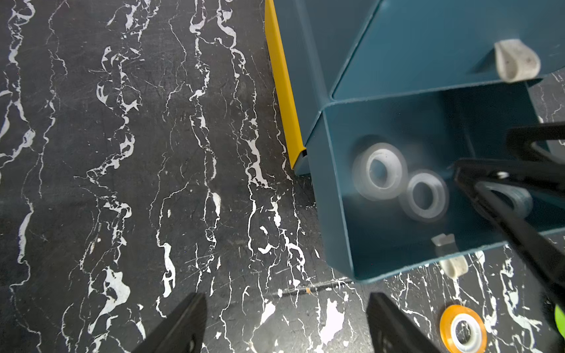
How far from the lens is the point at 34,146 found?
0.26 m

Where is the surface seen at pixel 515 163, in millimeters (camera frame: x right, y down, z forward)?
(142, -7, 130)

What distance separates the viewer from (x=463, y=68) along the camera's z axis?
13.0 cm

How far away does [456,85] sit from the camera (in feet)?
0.49

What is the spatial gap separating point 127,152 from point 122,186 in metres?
0.04

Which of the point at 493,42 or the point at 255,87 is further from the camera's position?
the point at 255,87

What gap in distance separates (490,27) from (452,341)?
1.003 ft

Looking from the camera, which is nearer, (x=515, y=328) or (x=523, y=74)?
(x=523, y=74)

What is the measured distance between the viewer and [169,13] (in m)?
0.32

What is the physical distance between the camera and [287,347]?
23.7 centimetres

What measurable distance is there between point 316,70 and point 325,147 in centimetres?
4.7

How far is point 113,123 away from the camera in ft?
0.90

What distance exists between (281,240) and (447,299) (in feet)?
0.71

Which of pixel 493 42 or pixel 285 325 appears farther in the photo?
pixel 285 325

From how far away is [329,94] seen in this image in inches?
5.28

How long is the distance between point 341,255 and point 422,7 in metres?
0.13

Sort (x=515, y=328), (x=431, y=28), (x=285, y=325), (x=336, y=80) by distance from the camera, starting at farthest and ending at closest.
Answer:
1. (x=515, y=328)
2. (x=285, y=325)
3. (x=336, y=80)
4. (x=431, y=28)

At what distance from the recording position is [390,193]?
19.6cm

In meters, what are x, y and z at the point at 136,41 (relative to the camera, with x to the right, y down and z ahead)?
(-0.196, -0.170, 0.306)

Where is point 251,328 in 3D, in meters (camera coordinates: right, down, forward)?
(-0.033, 0.153, 0.238)

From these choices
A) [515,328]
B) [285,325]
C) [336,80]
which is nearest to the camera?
[336,80]

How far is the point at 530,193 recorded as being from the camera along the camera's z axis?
0.595 feet

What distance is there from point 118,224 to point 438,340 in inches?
15.23
